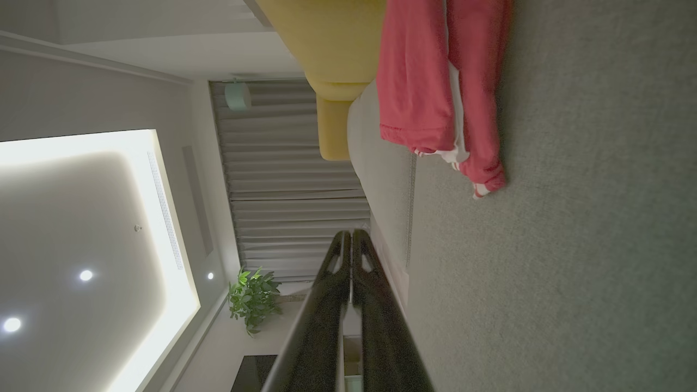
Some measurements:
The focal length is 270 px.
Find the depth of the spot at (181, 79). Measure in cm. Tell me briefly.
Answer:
The camera sees the spot at (181, 79) at a depth of 300.5 centimetres.
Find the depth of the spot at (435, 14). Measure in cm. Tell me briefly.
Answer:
The camera sees the spot at (435, 14) at a depth of 16.8 centimetres.
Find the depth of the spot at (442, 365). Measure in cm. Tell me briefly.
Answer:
The camera sees the spot at (442, 365) at a depth of 29.1 centimetres.
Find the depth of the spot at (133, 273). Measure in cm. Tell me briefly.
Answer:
The camera sees the spot at (133, 273) at a depth of 248.1 centimetres.
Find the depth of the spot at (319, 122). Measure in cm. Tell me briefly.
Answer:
The camera sees the spot at (319, 122) at a depth of 273.7 centimetres.
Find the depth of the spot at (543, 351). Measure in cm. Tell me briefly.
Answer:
The camera sees the spot at (543, 351) at a depth of 15.0 centimetres.
